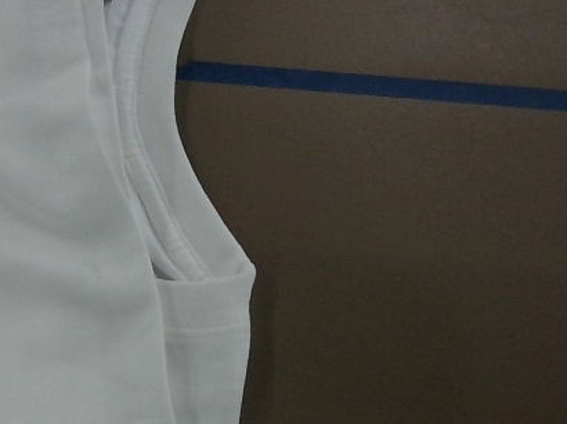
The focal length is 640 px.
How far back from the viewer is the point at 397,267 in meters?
0.28

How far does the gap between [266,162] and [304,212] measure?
0.095 feet

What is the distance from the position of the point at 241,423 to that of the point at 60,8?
207 millimetres

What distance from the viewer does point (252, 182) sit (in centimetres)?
28.8

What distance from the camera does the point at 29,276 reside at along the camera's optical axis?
275mm

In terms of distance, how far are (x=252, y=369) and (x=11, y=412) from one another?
10.2 cm

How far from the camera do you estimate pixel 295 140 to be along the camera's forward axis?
29.2 cm

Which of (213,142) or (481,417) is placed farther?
(213,142)

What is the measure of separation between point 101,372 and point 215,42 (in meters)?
0.16

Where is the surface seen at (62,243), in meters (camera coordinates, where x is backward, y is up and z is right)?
(-0.278, -0.014, -0.096)

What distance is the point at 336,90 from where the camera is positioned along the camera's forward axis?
29.6 cm

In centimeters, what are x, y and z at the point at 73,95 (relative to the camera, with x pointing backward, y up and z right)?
(-29.0, 5.3, -9.5)

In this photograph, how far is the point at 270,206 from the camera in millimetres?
286

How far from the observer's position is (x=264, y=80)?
0.30m

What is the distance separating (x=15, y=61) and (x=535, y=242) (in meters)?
0.25

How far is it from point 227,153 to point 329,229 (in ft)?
0.19

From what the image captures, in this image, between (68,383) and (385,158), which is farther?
(385,158)

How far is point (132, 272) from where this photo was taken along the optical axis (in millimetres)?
274

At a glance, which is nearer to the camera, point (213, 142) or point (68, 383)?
point (68, 383)

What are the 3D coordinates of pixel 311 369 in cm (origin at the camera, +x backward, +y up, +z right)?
(-27.3, -6.7, 1.2)

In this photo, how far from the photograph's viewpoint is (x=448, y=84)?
296 millimetres
